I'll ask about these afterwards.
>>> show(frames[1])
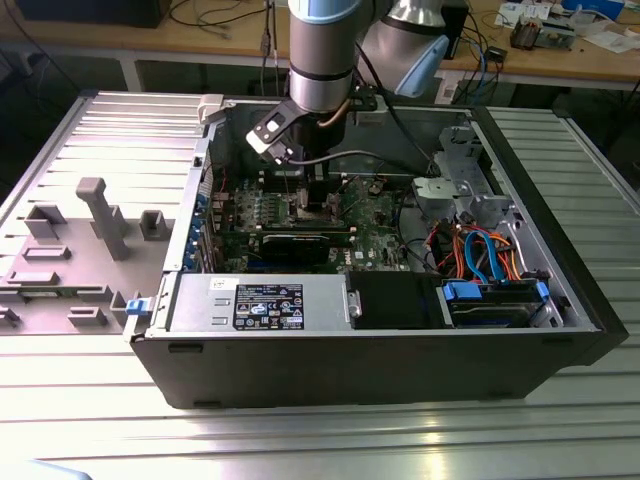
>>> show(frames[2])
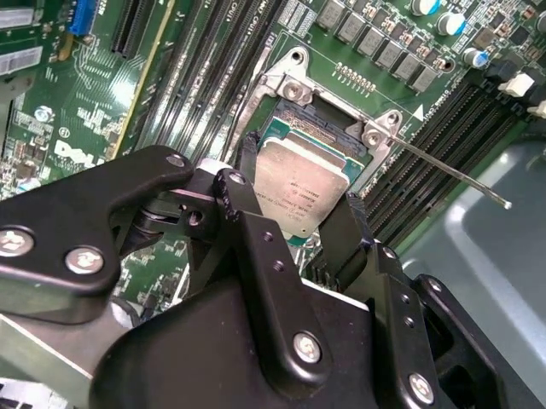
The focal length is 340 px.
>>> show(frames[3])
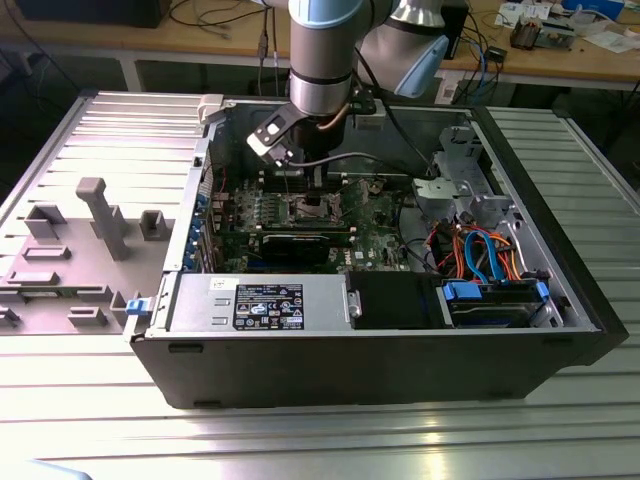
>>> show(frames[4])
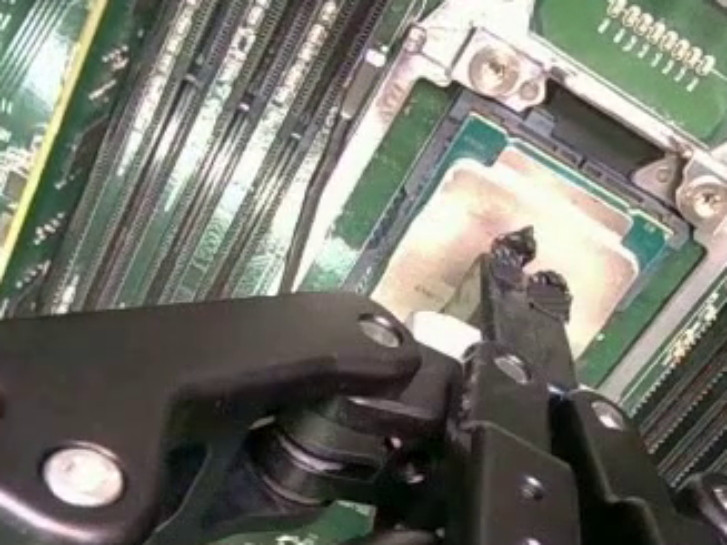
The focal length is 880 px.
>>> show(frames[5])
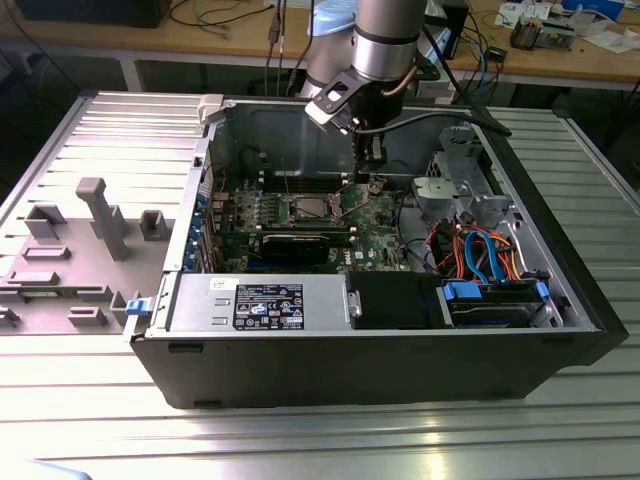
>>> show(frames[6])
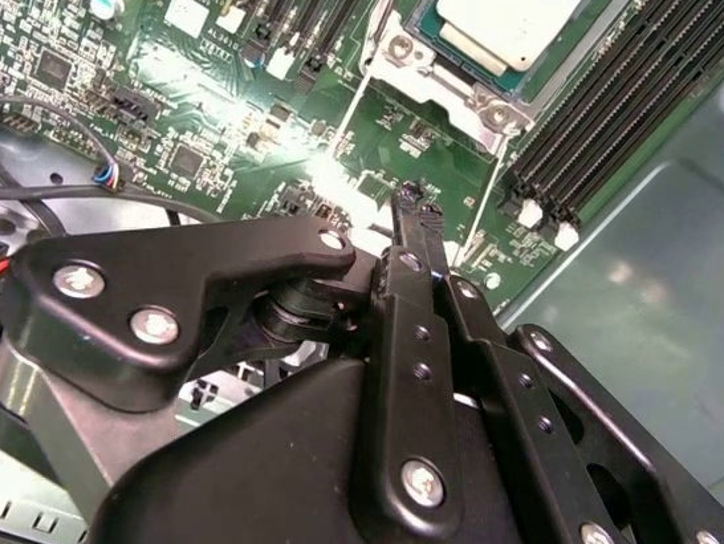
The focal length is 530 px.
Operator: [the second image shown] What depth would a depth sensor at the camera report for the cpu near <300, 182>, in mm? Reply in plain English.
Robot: I'd estimate 146 millimetres.
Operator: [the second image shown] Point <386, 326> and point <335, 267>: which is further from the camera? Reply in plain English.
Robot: The more distant is point <335, 267>.
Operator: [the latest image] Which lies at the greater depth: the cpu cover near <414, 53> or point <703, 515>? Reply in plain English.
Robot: The cpu cover near <414, 53> sits farther back.
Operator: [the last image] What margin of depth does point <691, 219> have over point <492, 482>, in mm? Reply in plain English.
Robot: 107 millimetres.
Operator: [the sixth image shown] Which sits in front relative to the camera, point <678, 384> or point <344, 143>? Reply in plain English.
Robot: Point <678, 384> is closer to the camera.
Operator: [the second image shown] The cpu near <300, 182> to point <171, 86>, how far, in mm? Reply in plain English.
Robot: Straight line: 74 millimetres.
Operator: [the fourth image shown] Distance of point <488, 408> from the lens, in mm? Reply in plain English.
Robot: The depth is 108 millimetres.
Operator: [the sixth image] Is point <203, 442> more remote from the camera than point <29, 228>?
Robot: no
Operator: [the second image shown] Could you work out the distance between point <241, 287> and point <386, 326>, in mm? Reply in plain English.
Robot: Around 37 millimetres.
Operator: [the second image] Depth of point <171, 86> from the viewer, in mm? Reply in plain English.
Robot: I'd estimate 154 millimetres.
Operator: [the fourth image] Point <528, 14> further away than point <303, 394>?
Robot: yes
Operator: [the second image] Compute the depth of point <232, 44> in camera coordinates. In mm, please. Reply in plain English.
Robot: It's roughly 147 millimetres from the lens.
